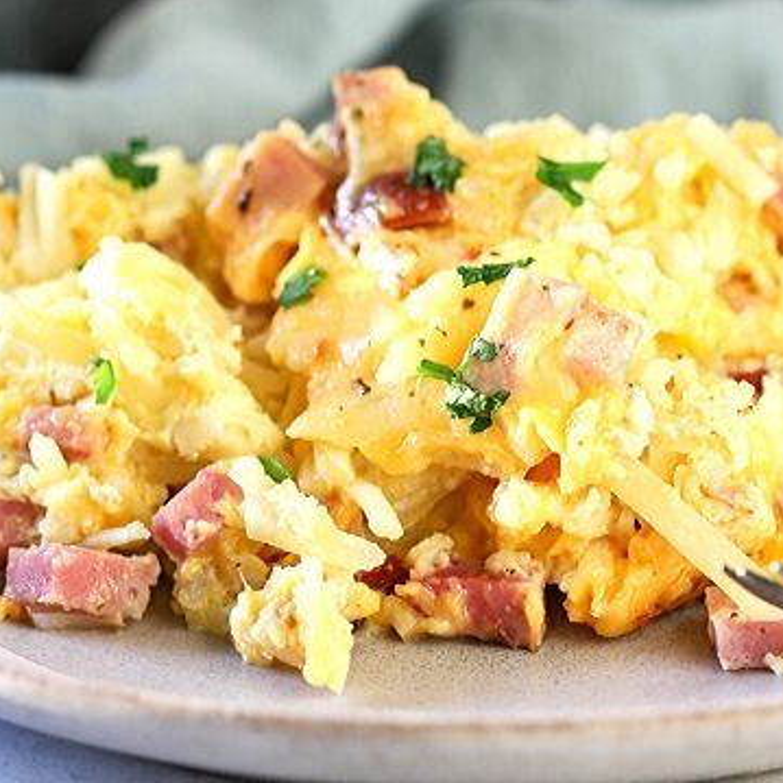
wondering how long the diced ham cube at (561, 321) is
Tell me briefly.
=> A ruler laid along the diced ham cube at (561, 321) would read about 1.8 cm.
